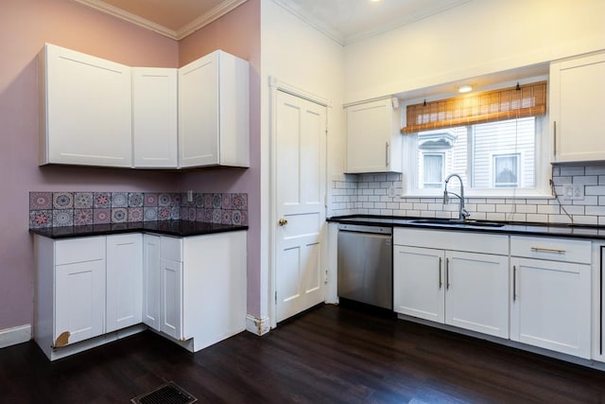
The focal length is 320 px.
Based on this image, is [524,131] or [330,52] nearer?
[524,131]

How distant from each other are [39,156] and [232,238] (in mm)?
1695

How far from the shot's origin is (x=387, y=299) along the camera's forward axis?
298 cm

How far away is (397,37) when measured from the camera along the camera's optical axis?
3301 millimetres

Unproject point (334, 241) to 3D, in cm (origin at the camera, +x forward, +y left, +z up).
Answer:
(339, -34, -42)

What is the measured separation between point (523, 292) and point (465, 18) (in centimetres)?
240

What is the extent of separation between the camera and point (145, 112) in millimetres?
2869

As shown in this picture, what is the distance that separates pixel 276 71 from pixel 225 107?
605 millimetres

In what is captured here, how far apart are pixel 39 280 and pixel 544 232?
3757 millimetres

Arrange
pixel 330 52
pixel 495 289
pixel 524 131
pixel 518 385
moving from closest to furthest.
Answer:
pixel 518 385 → pixel 495 289 → pixel 524 131 → pixel 330 52

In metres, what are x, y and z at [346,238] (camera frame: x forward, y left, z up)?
(3.27, -0.45, -0.38)

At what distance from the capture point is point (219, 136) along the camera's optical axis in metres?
2.57

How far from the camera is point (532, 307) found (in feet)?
7.46

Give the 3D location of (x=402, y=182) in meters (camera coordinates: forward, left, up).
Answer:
(3.53, -1.10, 0.22)

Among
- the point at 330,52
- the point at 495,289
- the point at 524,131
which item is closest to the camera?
the point at 495,289

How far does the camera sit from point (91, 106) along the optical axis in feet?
8.54

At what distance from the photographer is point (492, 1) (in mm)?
2762

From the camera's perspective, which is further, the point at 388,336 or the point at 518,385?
the point at 388,336

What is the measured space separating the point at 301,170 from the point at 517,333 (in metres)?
2.16

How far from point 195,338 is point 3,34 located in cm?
274

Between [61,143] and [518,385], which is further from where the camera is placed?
[61,143]

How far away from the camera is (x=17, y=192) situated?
2.51 m

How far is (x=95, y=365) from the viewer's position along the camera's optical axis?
7.20ft
